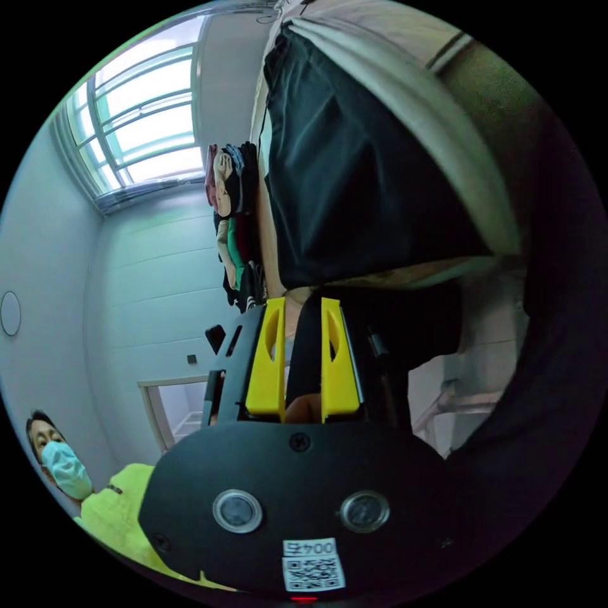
Of the spot at (x=227, y=371) and the spot at (x=156, y=367), the shallower in depth is the spot at (x=227, y=371).
Seen from the camera, the spot at (x=156, y=247) lies at a depth of 180 cm.
The spot at (x=205, y=359) sits 185 cm from the camera.
The spot at (x=198, y=297) appears at a camera distance of 192 cm.
The range from the camera to the spot at (x=191, y=365) is 179 cm.
Between the spot at (x=191, y=365) and the spot at (x=164, y=240), the distance is 169 cm.
